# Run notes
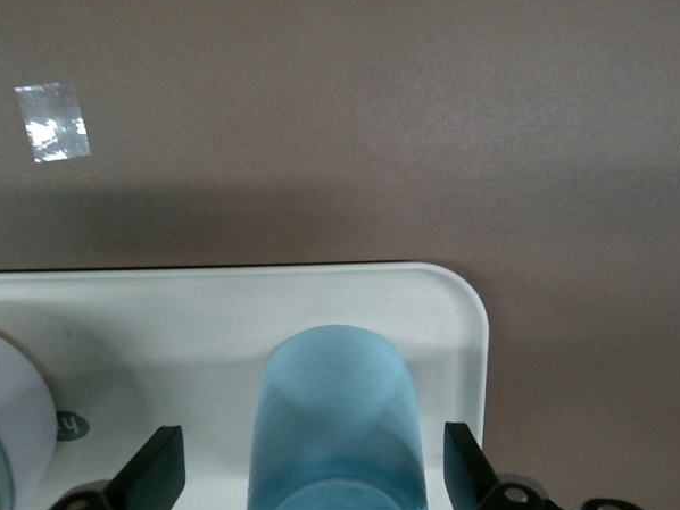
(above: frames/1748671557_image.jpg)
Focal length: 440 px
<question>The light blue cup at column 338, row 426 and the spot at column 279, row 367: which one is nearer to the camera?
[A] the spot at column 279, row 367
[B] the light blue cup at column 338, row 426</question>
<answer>B</answer>
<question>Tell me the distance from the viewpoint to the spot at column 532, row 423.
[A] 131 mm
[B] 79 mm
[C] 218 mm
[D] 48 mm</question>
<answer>C</answer>
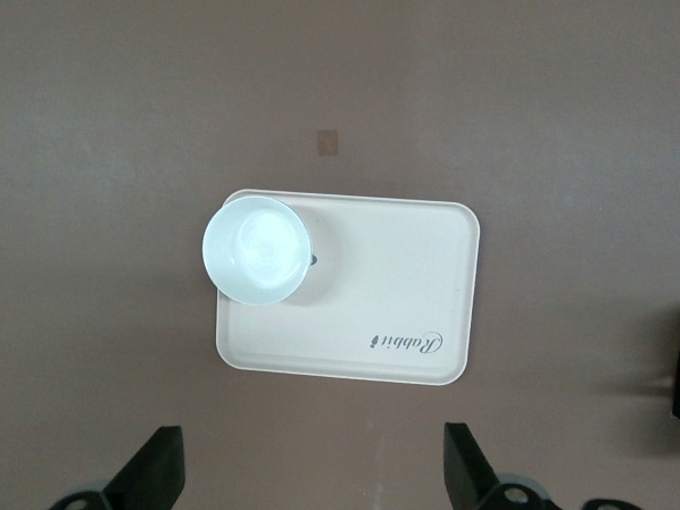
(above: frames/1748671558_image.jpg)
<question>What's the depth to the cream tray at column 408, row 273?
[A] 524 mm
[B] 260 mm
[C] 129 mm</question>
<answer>A</answer>
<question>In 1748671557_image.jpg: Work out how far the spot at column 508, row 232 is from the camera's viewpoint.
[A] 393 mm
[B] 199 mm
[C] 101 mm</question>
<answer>B</answer>
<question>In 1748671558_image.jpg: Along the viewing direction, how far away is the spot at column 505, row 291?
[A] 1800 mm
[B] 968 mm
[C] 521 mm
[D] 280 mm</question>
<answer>C</answer>
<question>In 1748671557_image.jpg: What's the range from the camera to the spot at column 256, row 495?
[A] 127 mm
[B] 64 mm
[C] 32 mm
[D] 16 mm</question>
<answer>A</answer>
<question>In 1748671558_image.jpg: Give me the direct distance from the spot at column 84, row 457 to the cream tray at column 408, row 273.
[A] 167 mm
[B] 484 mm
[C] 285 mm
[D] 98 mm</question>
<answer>B</answer>
